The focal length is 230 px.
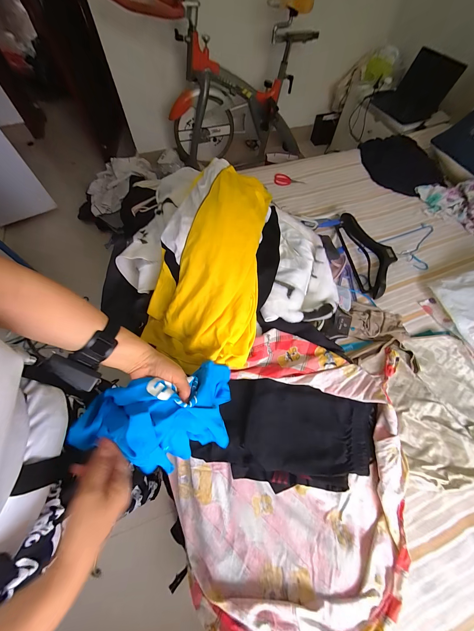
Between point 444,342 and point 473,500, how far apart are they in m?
0.43

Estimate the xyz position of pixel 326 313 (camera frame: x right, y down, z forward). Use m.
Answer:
(0.271, -0.005, 0.709)

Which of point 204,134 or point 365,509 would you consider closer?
point 365,509

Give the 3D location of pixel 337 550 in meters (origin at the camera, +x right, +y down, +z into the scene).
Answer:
(0.225, 0.527, 0.524)

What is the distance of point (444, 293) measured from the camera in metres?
0.86

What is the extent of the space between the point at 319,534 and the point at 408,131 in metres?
2.23

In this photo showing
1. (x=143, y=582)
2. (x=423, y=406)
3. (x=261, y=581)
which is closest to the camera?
(x=261, y=581)

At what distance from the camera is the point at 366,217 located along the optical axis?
3.760ft

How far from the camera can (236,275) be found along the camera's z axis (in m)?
0.57

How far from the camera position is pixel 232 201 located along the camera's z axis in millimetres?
578

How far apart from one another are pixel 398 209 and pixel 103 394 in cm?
146.8

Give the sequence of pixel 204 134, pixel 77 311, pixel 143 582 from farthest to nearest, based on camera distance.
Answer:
pixel 204 134
pixel 143 582
pixel 77 311

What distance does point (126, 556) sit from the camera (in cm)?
104.7

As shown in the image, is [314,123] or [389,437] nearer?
[389,437]

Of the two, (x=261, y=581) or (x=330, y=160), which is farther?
(x=330, y=160)

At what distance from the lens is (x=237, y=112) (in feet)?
5.79

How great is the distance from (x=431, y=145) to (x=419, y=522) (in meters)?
1.81

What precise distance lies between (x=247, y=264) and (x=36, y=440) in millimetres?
489

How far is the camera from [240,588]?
1.666 ft

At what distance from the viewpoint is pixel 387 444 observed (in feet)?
1.89

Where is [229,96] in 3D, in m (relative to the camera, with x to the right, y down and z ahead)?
(-0.047, -1.473, 1.573)

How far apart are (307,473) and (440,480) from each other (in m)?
0.35

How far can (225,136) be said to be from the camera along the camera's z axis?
1776 millimetres
